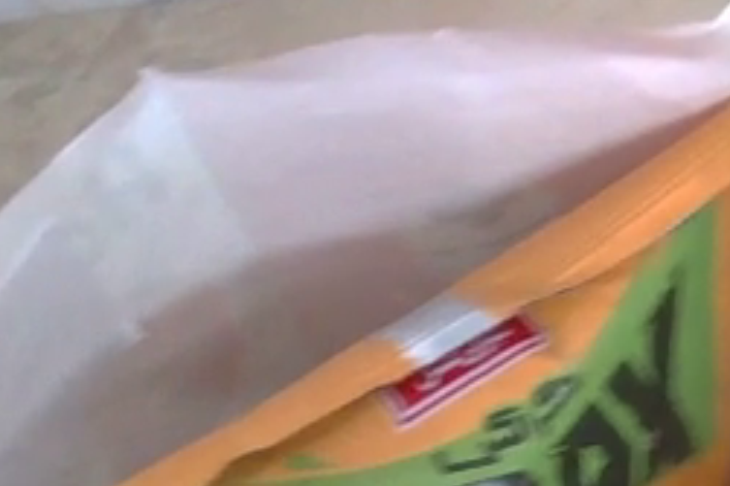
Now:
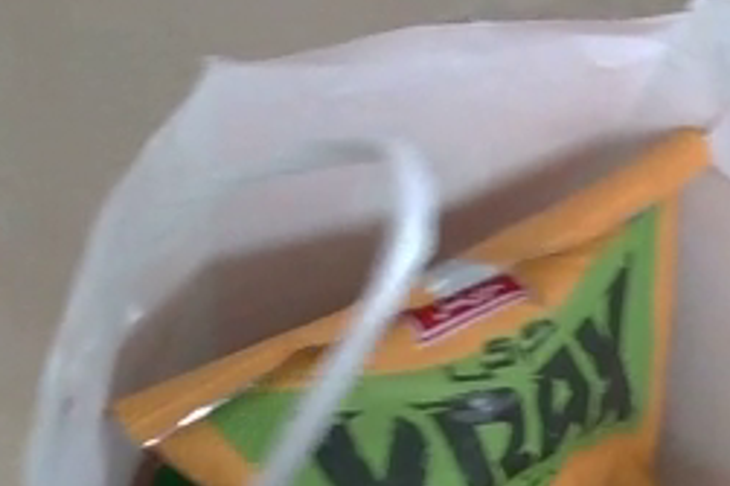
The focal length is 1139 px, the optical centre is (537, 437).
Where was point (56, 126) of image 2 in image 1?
hidden
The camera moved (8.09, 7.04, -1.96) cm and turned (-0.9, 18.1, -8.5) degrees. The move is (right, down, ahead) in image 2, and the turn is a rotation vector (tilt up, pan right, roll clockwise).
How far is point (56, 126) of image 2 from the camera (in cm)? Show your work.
In image 1: hidden, so can't triangulate
Depth by eye ~ 47.1 cm
